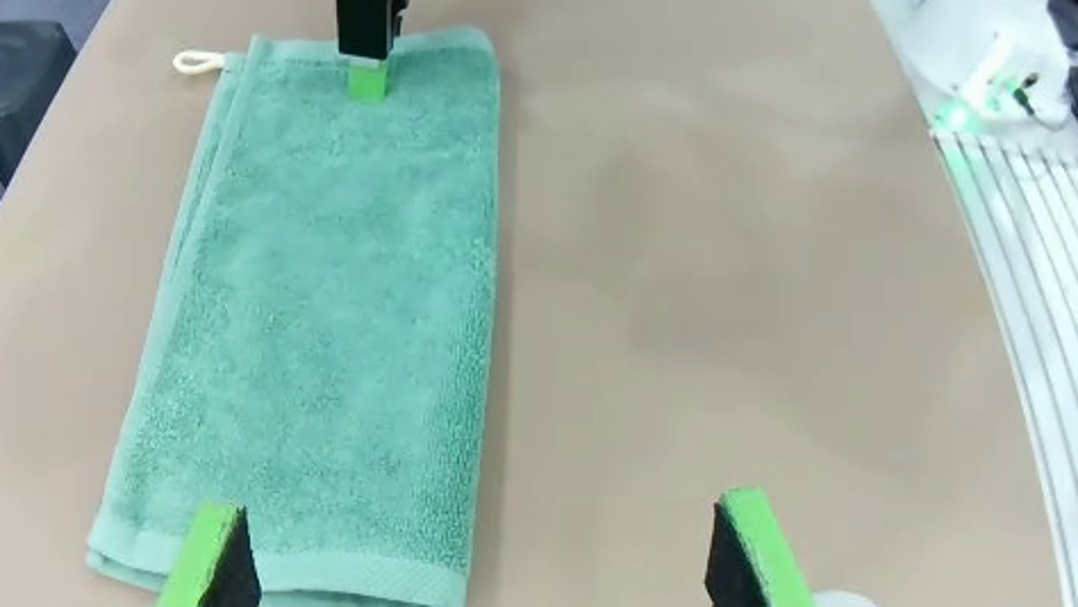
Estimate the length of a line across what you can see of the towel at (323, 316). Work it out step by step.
Actual span ≈ 17.3 cm
Edges: (154, 299), (492, 333)
Span in the image = √((492 - 154)² + (333 - 299)²) = 340 px
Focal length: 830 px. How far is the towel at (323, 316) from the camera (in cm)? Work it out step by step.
Distance from the camera = focal length · actual span / span in the image = 830 · 17.3 / 340 = 42.2 cm
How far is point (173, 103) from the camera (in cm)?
49.1
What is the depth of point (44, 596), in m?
0.310
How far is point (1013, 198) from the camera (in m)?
0.686
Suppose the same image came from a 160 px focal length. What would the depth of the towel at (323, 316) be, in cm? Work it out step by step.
Distance from the camera = focal length · actual span / span in the image = 160 · 17.3 / 340 = 8.1 cm
